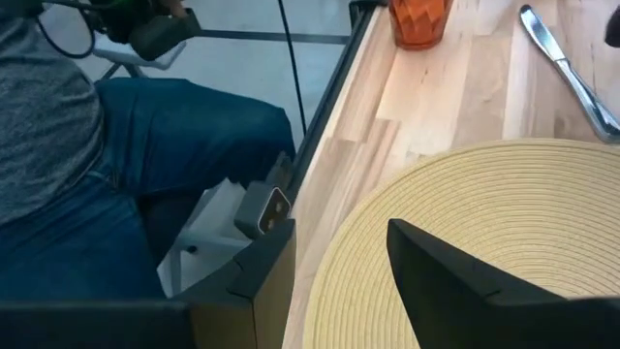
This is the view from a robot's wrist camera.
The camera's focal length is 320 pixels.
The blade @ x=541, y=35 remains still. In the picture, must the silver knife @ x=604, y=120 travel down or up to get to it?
Up.
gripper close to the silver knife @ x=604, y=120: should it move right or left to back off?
Left.
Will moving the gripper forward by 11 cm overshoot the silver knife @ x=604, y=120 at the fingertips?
No.
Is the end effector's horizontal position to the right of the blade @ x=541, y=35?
No.
